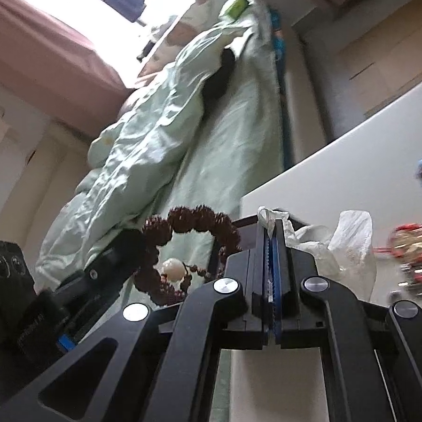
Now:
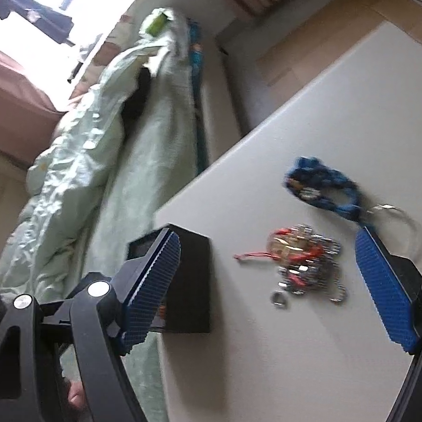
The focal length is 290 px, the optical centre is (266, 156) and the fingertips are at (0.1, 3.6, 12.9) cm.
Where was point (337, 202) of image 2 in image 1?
out of view
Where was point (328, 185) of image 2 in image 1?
out of view
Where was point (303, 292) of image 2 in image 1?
out of view
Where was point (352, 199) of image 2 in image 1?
out of view
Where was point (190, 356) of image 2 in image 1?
[274, 356]
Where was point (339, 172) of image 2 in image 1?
out of view
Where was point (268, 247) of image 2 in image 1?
[388, 243]
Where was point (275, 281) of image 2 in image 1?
[395, 280]
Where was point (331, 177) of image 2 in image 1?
out of view
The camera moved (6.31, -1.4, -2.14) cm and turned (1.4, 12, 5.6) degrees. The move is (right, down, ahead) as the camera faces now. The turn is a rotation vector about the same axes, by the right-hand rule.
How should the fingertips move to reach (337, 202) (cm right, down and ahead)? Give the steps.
Match in image 1: out of view, so can't triangulate
Estimated depth ≈ 24.1 cm
Right of the camera ≈ 6.0 cm
Down from the camera ≈ 4.0 cm
Offset = (right, down, depth) - fingertips = (6.0, 4.0, 24.1) - (0.1, 3.6, 12.9) = (5.9, 0.4, 11.2) cm
If I closed now, would that point be between the fingertips? no
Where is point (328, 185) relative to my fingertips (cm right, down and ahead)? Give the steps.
Match in image 1: out of view, so can't triangulate
Estimated depth ≈ 24.4 cm
Right of the camera = (x - centre x) × depth / focal length = (328 - 266) × 24.4 / 290 = 5.2 cm
Down from the camera = (y - centre y) × depth / focal length = (185 - 156) × 24.4 / 290 = 2.4 cm
Offset = (right, down, depth) - fingertips = (5.2, 2.4, 24.4) - (0.1, 3.6, 12.9) = (5.1, -1.2, 11.5) cm
If I closed now, would that point be between the fingertips? no
